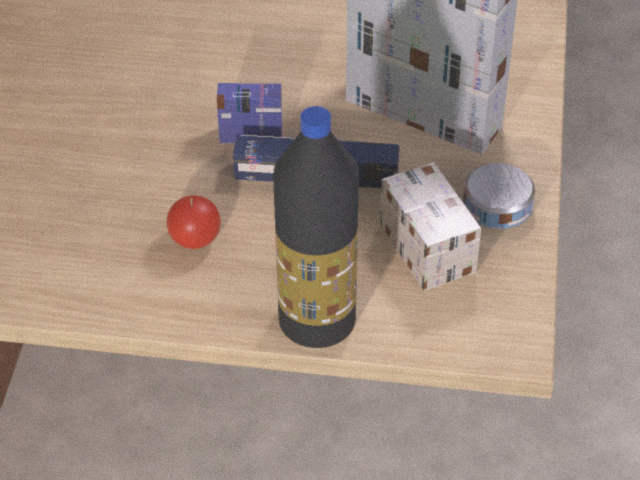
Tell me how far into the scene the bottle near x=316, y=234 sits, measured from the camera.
Approximately 1.53 m.

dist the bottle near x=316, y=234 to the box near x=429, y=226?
Approximately 0.20 m.

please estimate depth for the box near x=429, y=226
Approximately 1.69 m.

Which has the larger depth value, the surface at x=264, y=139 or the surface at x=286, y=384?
The surface at x=286, y=384.

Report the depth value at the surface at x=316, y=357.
Approximately 1.66 m.

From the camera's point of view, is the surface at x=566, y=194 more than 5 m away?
No.

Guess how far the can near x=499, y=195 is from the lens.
Approximately 1.78 m.

